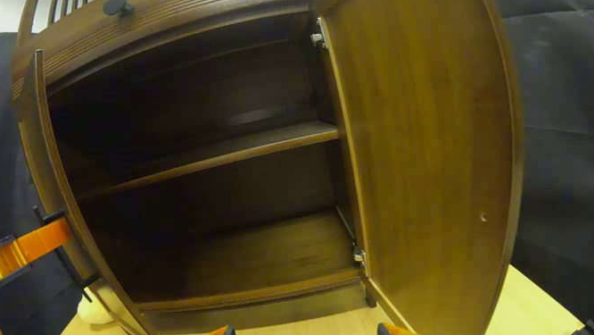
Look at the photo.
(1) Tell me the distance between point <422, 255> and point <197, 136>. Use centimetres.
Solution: 63.8 centimetres
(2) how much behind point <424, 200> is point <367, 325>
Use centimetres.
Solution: 22.0 centimetres
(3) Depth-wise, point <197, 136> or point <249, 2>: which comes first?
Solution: Point <249, 2>
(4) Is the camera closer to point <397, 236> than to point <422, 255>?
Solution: No
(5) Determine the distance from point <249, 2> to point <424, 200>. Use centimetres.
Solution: 38.6 centimetres
